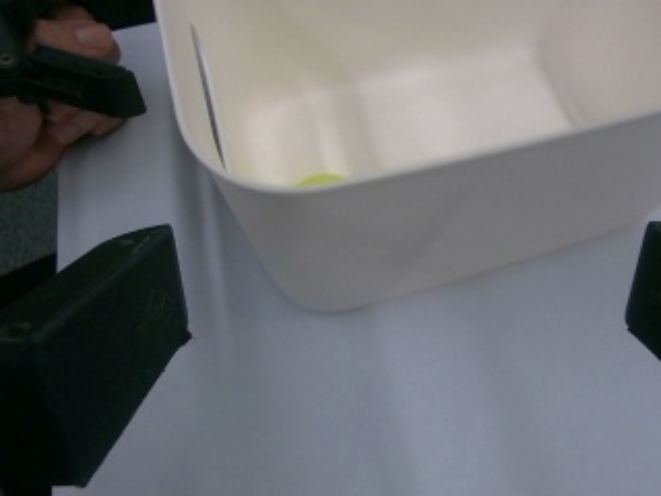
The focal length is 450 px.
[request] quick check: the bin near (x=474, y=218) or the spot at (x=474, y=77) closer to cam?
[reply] The bin near (x=474, y=218)
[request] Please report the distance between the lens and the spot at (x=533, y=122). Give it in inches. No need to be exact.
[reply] 12 inches
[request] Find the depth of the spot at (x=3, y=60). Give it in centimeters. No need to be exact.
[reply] 19 centimeters
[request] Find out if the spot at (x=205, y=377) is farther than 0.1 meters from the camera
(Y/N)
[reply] Y
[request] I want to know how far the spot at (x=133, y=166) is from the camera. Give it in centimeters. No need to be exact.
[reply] 32 centimeters
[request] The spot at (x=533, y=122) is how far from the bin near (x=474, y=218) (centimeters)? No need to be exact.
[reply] 19 centimeters
